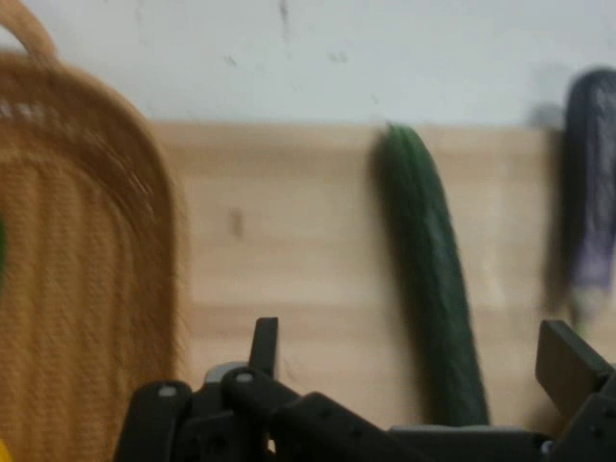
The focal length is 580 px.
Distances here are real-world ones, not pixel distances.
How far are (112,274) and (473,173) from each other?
0.265 metres

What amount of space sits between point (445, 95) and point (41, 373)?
0.348 meters

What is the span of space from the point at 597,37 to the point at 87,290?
0.438m

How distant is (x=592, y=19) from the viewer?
48.3cm

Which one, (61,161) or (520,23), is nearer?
(61,161)

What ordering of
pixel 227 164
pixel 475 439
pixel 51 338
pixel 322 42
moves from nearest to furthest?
pixel 475 439 < pixel 51 338 < pixel 227 164 < pixel 322 42

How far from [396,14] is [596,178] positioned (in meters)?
0.203

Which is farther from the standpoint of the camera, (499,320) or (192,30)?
(192,30)

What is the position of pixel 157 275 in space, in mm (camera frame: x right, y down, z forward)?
(-97, 29, 374)

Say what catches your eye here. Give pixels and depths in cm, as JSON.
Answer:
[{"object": "eggplant", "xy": [589, 192], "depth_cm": 39.6}, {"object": "wooden board", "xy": [280, 240], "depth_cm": 40.9}, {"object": "basket", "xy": [86, 290], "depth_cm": 38.7}, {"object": "long cucumber", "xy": [432, 279], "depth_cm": 38.0}]

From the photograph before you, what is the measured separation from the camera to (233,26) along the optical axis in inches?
18.50

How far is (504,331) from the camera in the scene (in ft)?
1.314

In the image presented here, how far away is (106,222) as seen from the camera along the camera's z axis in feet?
1.313

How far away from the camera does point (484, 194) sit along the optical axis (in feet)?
1.399

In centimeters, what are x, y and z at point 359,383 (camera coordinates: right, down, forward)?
(3.4, 10.2, 38.6)

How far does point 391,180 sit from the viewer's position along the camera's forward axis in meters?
0.423

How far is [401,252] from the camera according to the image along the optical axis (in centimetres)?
41.1

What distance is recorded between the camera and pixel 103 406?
368 millimetres
